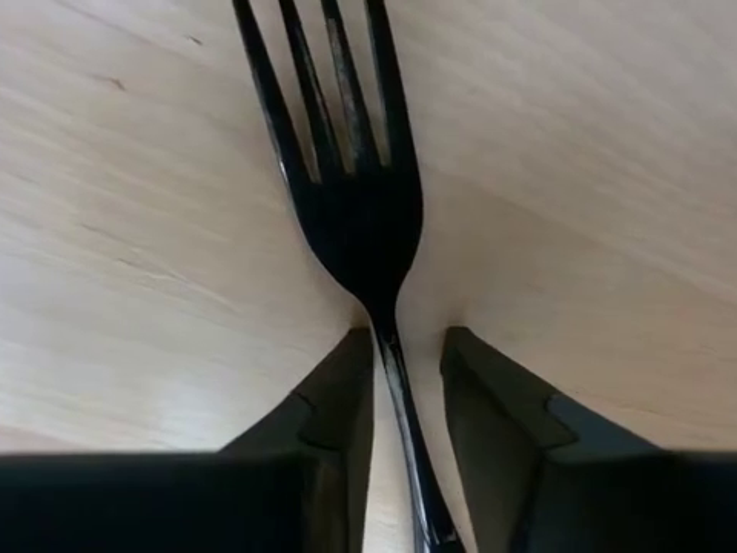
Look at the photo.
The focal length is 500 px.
the black fork at (360, 200) depth estimate = 9.0 centimetres
the point at (716, 430) depth from viewpoint = 12.9 centimetres
depth to the point at (330, 245) = 9.4 centimetres
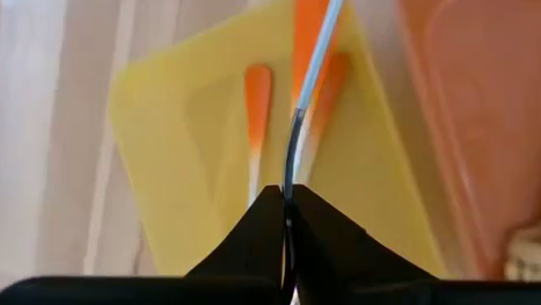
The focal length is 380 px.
the yellow tray at (210, 143) depth estimate = 24.4 centimetres
the point at (42, 139) depth from viewpoint = 28.1 centimetres
depth to the point at (336, 113) = 22.1 centimetres
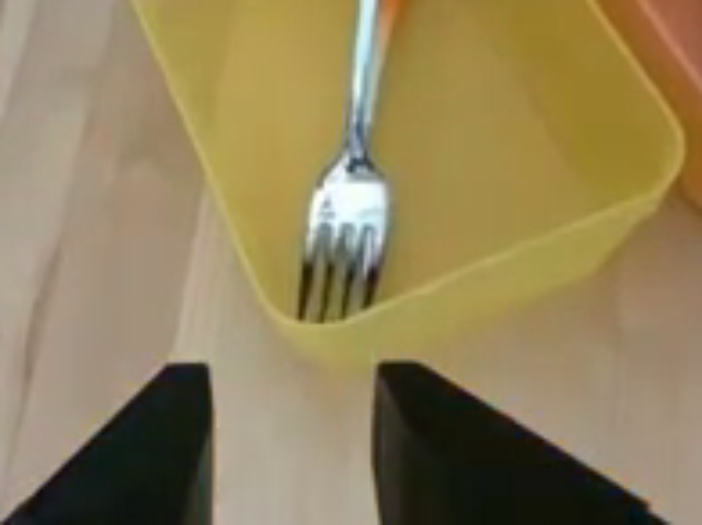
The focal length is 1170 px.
the point at (631, 109) depth estimate = 35.7 centimetres
the orange-handled fork at (369, 19) depth from viewpoint = 38.6 centimetres
depth to the yellow tray at (243, 19) = 43.9 centimetres
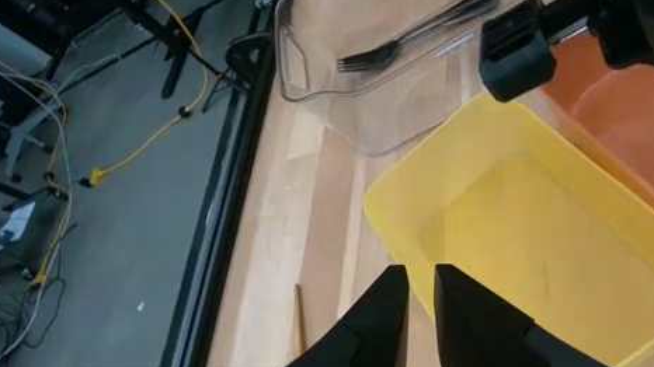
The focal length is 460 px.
the yellow tray at (541, 243) depth estimate = 29.9 centimetres
the point at (635, 212) depth from viewpoint = 22.7 centimetres
depth to the point at (45, 20) = 434.9 centimetres
